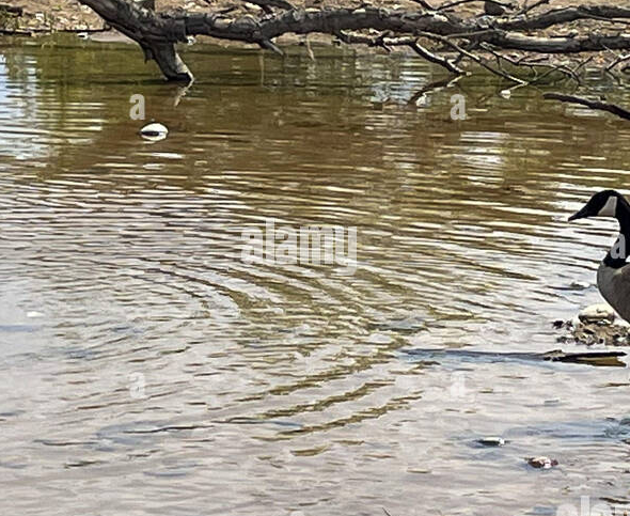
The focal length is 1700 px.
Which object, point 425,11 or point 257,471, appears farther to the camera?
point 425,11

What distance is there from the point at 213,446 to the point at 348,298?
2.65 meters

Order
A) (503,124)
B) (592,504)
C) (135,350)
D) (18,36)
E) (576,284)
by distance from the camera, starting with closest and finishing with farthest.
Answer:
(592,504)
(135,350)
(576,284)
(503,124)
(18,36)

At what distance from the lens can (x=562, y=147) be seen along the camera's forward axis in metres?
15.7

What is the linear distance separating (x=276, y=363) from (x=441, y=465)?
1.56 meters

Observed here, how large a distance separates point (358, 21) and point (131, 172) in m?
3.57

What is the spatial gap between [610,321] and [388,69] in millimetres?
10889

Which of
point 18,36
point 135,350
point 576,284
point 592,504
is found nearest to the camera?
point 592,504

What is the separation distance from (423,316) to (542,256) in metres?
1.83

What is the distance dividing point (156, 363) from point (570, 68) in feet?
38.4

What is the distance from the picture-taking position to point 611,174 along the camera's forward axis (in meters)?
14.5

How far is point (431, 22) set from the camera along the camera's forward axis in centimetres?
1666

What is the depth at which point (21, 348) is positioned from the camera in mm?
9172

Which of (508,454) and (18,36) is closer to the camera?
(508,454)

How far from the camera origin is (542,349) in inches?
373

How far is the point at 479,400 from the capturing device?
8564mm

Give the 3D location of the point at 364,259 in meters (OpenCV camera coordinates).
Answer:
(0.33, 0.01, 11.32)

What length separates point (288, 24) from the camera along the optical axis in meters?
16.7

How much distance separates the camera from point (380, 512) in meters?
7.11

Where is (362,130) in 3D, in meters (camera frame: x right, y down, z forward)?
(0.46, -1.22, 16.37)

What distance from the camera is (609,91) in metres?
18.8

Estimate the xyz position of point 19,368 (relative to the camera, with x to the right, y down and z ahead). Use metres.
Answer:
(-1.54, 0.57, 8.84)
